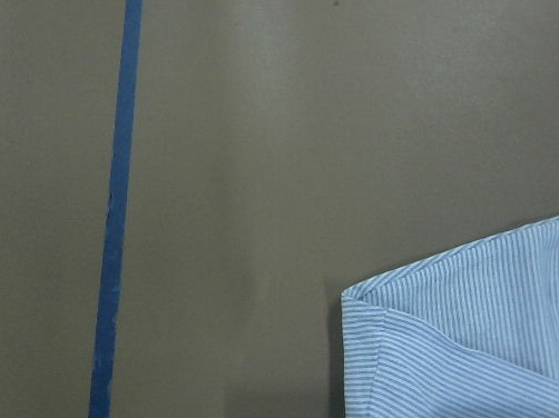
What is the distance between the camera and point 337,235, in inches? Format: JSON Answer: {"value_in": 10.7}
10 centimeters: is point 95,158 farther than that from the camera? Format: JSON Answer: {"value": true}
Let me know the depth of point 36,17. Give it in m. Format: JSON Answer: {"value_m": 0.297}
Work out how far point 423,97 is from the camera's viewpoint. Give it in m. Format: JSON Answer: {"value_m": 0.294}
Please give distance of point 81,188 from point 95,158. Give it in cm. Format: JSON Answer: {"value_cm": 1.8}
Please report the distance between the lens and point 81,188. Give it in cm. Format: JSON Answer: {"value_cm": 27.1}
